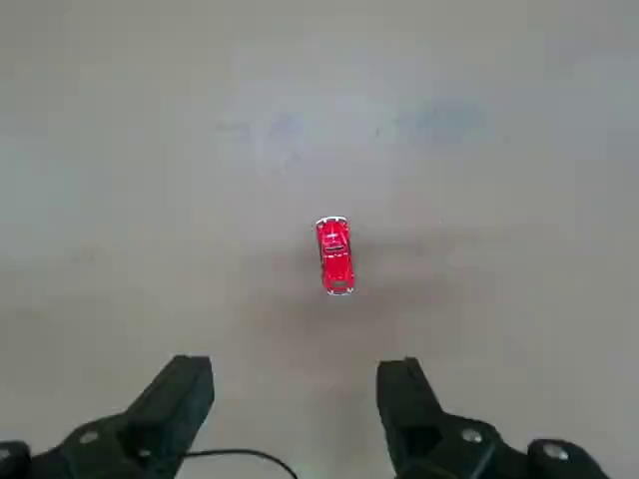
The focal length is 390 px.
car position in the image: (335, 257)
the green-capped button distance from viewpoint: not in view
